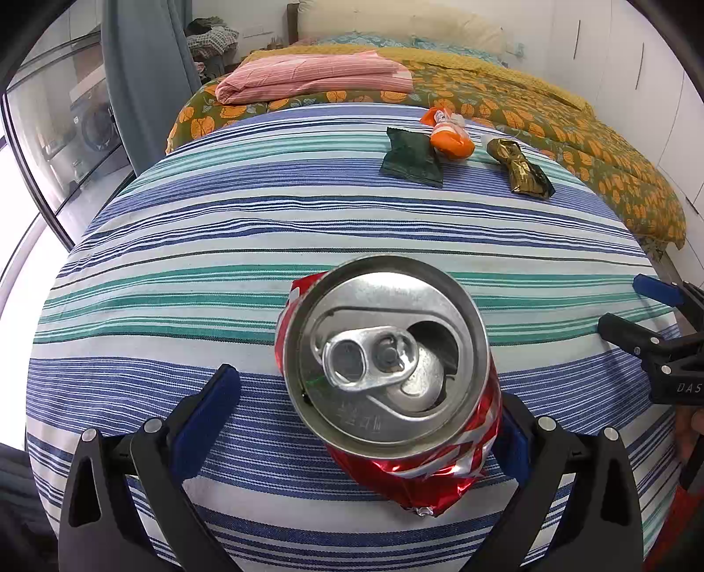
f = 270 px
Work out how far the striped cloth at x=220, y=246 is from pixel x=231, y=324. 2.4 inches.
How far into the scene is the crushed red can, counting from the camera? 2.6 inches.
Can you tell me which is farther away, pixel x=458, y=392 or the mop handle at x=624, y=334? No mop handle in view.
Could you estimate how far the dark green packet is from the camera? 8.2 inches.
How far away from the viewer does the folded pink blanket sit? 13.6 inches.
